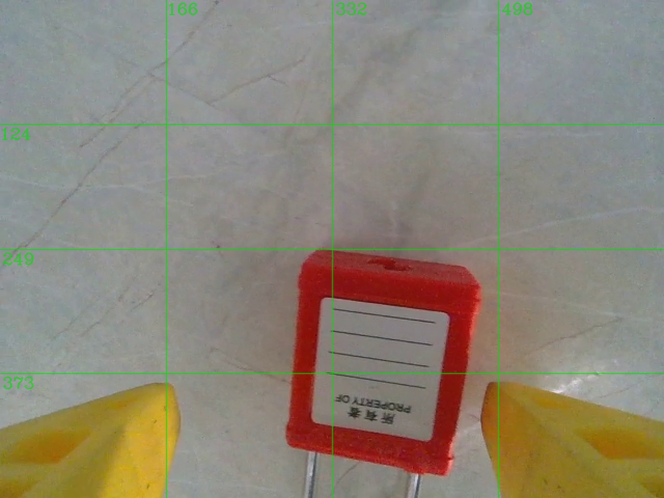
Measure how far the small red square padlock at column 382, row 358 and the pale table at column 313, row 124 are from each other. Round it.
It's about 6cm.
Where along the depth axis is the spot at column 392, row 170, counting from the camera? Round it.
It's 10cm away.
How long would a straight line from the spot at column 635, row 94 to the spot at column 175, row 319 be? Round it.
Somewhere around 13cm.
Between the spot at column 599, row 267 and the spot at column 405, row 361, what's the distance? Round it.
Looks like 5cm.
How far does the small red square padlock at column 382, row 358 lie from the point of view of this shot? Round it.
9cm.
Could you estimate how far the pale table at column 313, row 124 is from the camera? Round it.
Somewhere near 10cm.
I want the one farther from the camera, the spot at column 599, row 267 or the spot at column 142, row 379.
The more distant is the spot at column 142, row 379.
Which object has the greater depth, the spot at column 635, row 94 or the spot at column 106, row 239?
The spot at column 106, row 239 lies farther out.
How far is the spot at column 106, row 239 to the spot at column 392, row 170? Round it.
Around 8cm, point to point.
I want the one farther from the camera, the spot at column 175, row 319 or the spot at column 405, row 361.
It would be the spot at column 175, row 319.
